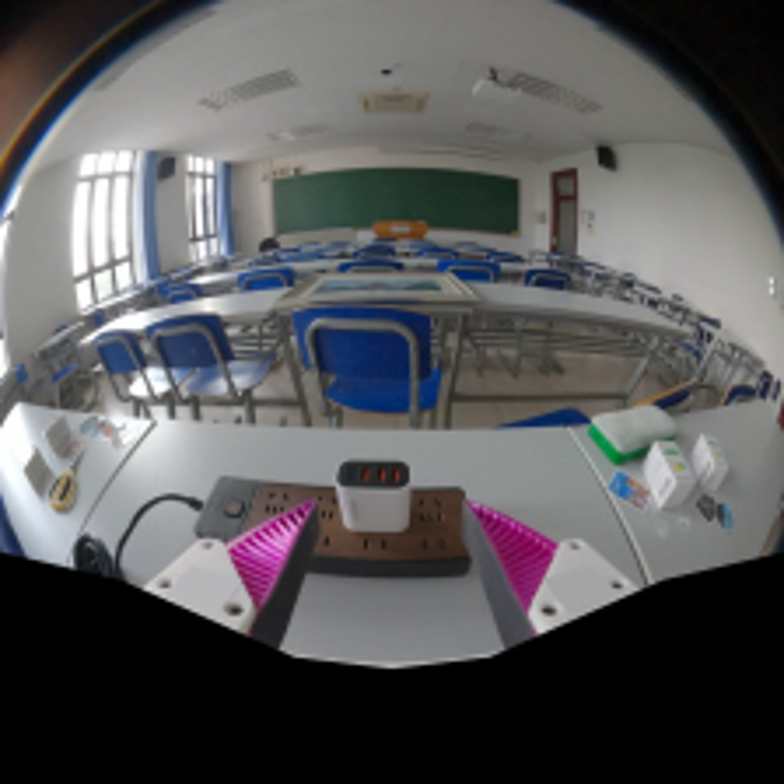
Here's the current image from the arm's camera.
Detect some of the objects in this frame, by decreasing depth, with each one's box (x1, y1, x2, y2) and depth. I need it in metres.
- green chalkboard: [273, 168, 518, 234], 5.625 m
- blue chair: [238, 266, 294, 290], 1.675 m
- blue chair: [522, 270, 570, 290], 1.628 m
- blue chair: [438, 259, 500, 284], 1.624 m
- blue chair: [164, 284, 203, 304], 1.530 m
- blue chair: [147, 315, 273, 424], 1.162 m
- blue chair: [500, 406, 592, 427], 0.944 m
- blue chair: [294, 308, 441, 427], 0.814 m
- brown power strip: [245, 483, 469, 578], 0.199 m
- white USB charger: [336, 462, 410, 532], 0.186 m

